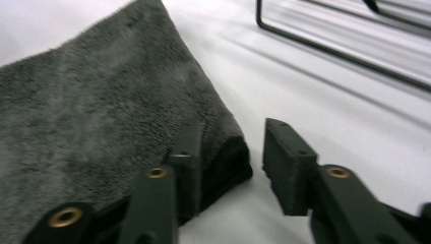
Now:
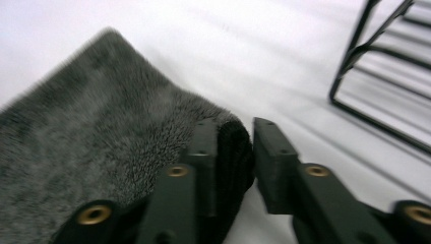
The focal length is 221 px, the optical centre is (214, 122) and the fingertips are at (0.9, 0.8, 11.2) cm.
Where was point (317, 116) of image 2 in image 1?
[249, 37]
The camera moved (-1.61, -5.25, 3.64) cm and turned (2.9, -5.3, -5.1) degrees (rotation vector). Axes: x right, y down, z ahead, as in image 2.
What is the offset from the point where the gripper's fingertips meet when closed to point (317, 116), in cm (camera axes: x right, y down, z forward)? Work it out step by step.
Same point in image 1: (249, 37)
Lens distortion: small
With the camera's turn undone = (249, 37) rotated by (-2.9, 5.3, 5.1) degrees = (277, 52)
Parallax in y = 52 - 116 = -64 px
Pixels from centre = 52 - 122 = -70 px
Depth = (focal length * move down - pixels from centre * move ahead) / parallax = (221 * (-5.25) - (-70) * 3.64) / (-64) = (-1160.25 - (-254.8)) / (-64) = -905.45 / (-64) = 14.1 cm
Right of the camera = (x - centre x) * depth / focal length = (317 - 214) * 14.1 / 221 = 6.6 cm
Down from the camera = (y - centre y) * depth / focal length = (116 - 122) * 14.1 / 221 = -0.4 cm
From the fingertips = (right, down, depth) - fingertips = (6.6, -0.4, 14.1) - (0.9, 0.8, 11.2) = (5.7, -1.2, 2.9) cm
Between the fingers? no
